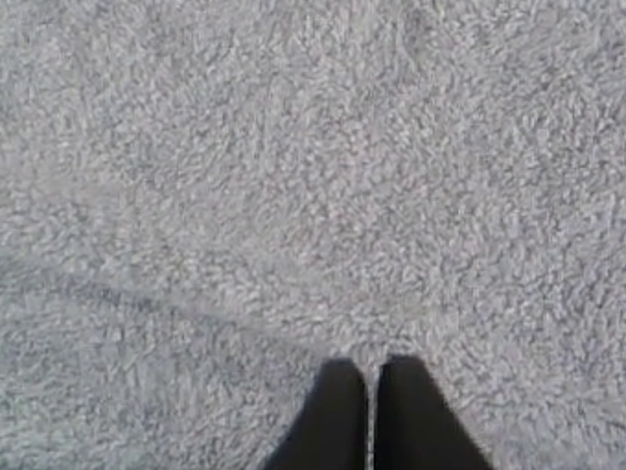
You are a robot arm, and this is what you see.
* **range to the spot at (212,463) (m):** 0.259
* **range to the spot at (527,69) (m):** 0.246
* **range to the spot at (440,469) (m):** 0.089
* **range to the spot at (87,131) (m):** 0.281
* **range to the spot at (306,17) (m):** 0.265
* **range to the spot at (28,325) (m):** 0.278
